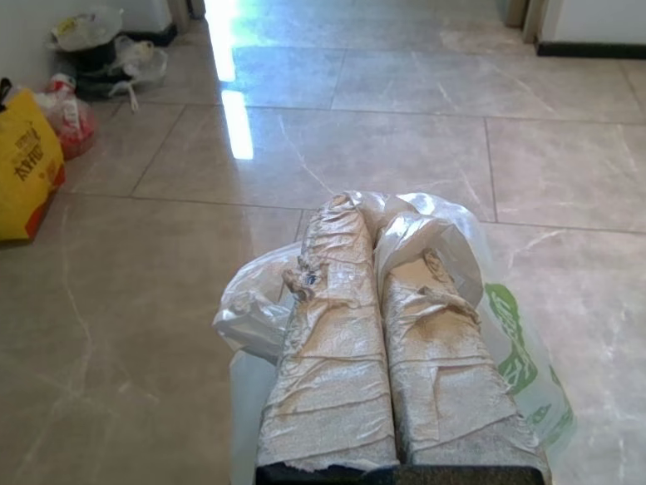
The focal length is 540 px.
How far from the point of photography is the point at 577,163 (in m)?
1.284

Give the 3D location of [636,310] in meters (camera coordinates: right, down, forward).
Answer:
(0.567, 0.123, 0.971)

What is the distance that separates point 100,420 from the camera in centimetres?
85.1

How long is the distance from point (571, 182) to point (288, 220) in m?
0.653

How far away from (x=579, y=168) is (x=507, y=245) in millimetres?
340

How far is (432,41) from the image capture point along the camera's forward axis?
1.775 metres

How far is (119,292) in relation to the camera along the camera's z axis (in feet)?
3.410

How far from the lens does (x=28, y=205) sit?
3.682 feet

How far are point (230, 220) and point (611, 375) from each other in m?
0.783

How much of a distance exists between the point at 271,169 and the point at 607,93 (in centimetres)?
97.5

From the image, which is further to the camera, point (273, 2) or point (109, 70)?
point (273, 2)

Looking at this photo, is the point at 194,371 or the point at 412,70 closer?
the point at 194,371

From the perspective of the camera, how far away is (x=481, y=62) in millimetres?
1658

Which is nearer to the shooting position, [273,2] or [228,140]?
[228,140]

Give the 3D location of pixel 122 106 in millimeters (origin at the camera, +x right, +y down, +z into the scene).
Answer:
(-573, -387, 1535)

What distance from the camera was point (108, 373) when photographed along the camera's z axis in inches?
35.86

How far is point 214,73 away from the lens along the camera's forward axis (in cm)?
166.1

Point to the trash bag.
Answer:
[519,349]
